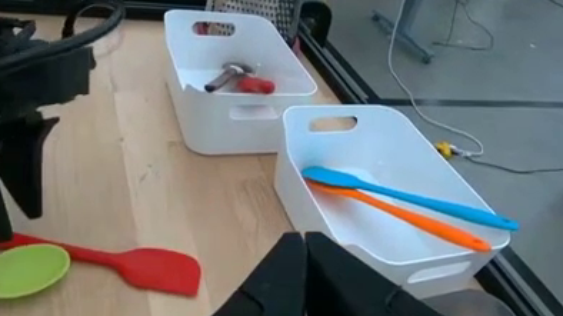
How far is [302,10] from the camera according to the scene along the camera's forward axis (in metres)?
0.778

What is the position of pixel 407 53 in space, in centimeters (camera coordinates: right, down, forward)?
(81.4, -67.4, 307.8)

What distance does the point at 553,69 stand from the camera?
134.60 inches

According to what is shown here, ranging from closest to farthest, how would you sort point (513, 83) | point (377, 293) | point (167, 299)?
point (377, 293)
point (167, 299)
point (513, 83)

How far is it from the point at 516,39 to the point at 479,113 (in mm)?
1518

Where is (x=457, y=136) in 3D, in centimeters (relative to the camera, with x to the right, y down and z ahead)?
(88.4, -10.6, 238.9)

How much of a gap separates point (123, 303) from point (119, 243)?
59 millimetres

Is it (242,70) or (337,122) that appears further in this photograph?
(242,70)

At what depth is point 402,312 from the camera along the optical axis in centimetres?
6.7

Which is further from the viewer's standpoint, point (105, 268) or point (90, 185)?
point (90, 185)

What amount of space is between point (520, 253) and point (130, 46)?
1682 millimetres

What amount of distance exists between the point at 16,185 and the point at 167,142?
0.177m

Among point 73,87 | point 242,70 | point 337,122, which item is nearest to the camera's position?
point 73,87

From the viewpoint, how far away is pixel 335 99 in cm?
64.1

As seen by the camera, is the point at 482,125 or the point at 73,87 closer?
the point at 73,87

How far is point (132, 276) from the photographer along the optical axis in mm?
355

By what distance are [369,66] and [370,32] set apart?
1.902 ft

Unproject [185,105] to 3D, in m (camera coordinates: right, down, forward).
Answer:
(-0.099, -0.053, 0.469)

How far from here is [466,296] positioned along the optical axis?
12.39 inches

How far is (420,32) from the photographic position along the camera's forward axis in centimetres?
342.0

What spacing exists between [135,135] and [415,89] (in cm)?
240.8

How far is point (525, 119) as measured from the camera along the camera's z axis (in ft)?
8.881

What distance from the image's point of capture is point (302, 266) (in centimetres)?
8.4
